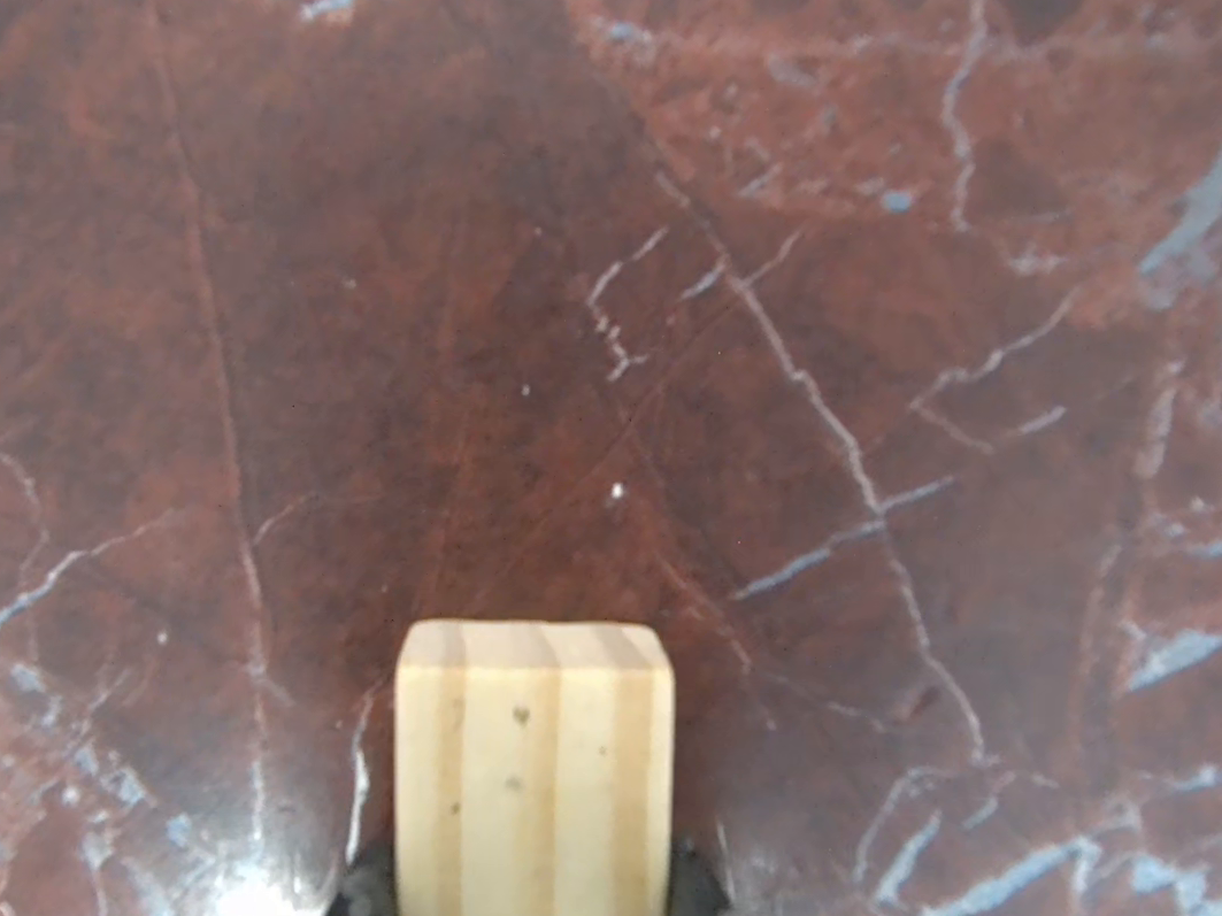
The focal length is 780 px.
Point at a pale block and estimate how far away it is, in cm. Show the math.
Position in the image: (529, 706)
Edges: (397, 868), (667, 868)
Span in pixels = 667 - 397 = 270 px
Real span ~ 2.8 cm
Distance from the camera = focal length * real span / span in pixels = 780 * 2.8 / 270 = 8.1 cm
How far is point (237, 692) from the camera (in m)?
0.095
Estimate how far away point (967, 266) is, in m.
0.091
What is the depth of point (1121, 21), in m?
0.088
